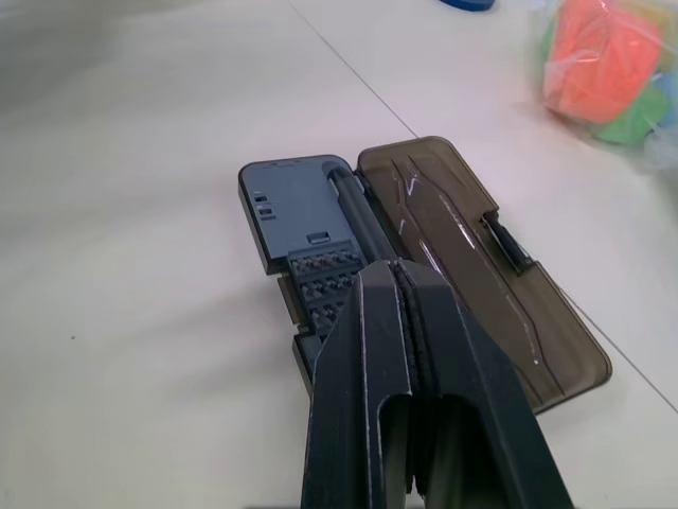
From this vantage point, how far off is point (369, 288) (cm)?
=> 7.6 cm.
What's the camera depth reading for point (185, 397) (cm)?
=> 19.9 cm.
Depth of point (371, 225) from the viewer (cm)?
=> 23.7 cm.
Say the depth of point (243, 176). [cm]
=> 24.8 cm.
Find the depth of point (361, 225). [cm]
=> 23.7 cm.
Point (243, 176) and point (610, 82): distance (cm)?
=> 29.5 cm.
